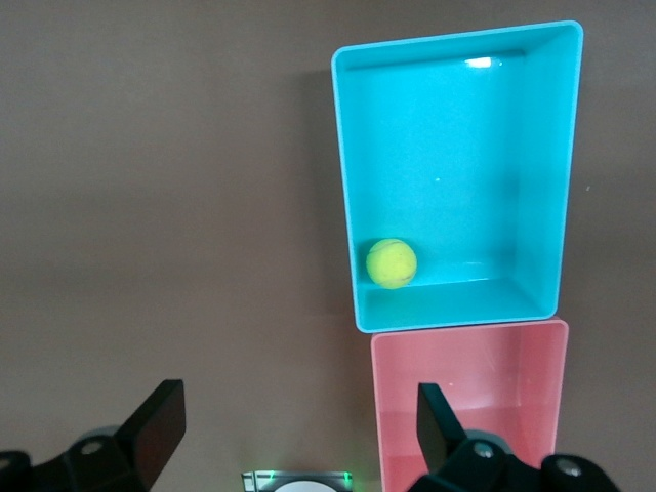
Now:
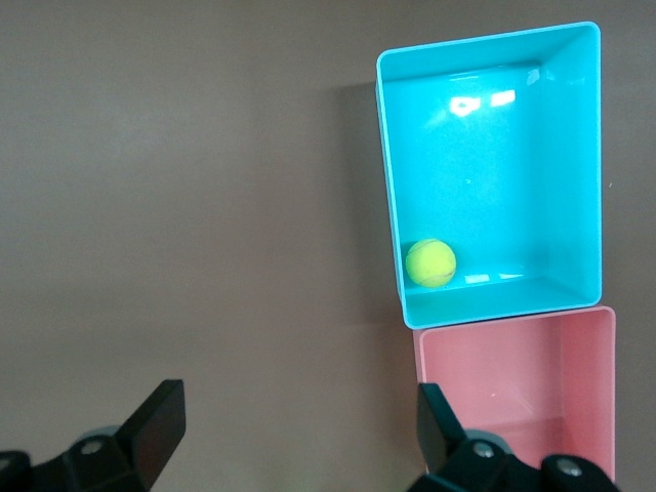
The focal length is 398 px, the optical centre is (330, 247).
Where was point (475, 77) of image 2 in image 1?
[450, 66]
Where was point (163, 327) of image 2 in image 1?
[129, 310]
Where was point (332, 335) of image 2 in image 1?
[294, 324]
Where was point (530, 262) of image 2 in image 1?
[496, 263]
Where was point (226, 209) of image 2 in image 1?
[185, 199]
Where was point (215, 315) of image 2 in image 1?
[179, 301]
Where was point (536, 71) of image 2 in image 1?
[520, 61]
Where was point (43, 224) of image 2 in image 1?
[1, 208]
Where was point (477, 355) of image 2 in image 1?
[436, 348]
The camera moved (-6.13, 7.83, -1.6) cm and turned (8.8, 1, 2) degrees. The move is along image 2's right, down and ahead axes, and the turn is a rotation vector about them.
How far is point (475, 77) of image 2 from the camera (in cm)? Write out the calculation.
In image 1: (450, 66)
Lens distortion: small
With the camera's turn undone = (450, 66) rotated by (-8.8, -1, -2) degrees = (431, 132)
Shift in y = 132 - 77 = 55 px
Pixels from centre = 132 - 247 = -115 px
Depth = (focal length * move down - pixels from centre * move ahead) / shift = (398 * 7.83 - (-115) * (-1.6)) / 55 = (3116.34 - 184) / 55 = 2932.34 / 55 = 53.3 cm
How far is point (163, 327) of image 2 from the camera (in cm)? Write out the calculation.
In image 1: (129, 310)
Lens distortion: small
With the camera's turn undone = (129, 310) rotated by (-8.8, -1, -2) degrees = (116, 383)
Shift in y = 383 - 327 = 56 px
Pixels from centre = 383 - 247 = 136 px
Depth = (focal length * move down - pixels from centre * move ahead) / shift = (398 * 7.83 - 136 * (-1.6)) / 56 = (3116.34 - (-217.6)) / 56 = 3333.94 / 56 = 59.5 cm
